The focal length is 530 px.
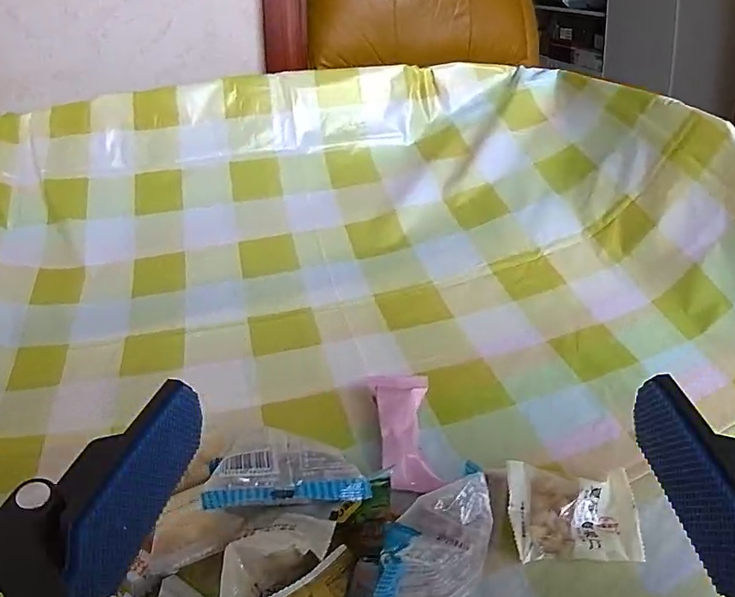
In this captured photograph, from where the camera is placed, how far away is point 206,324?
450 millimetres

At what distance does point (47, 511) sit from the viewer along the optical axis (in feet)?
0.223

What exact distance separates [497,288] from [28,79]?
0.765m

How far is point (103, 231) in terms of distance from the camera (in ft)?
1.705

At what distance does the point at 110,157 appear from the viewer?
1.798 feet

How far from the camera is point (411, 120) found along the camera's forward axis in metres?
0.632

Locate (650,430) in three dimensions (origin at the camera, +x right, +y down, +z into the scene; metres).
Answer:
(0.058, 0.029, 0.097)

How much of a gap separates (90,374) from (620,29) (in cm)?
244.6

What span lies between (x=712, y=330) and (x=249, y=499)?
0.384 metres

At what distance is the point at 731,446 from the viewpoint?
0.076 metres

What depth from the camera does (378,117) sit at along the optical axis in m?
0.622

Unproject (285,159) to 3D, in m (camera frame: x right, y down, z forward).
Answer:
(-0.098, -0.160, 0.597)

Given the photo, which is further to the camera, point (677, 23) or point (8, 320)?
point (677, 23)

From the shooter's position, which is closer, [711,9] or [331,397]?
[331,397]

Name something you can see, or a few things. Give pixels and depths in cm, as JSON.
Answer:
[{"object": "snack packets", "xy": [279, 530], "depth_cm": 21.7}, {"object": "table", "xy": [330, 215], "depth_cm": 56.2}, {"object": "pink packet", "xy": [404, 437], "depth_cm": 30.8}]

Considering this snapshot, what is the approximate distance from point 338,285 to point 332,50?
3.490 feet

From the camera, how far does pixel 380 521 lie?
25.0 centimetres
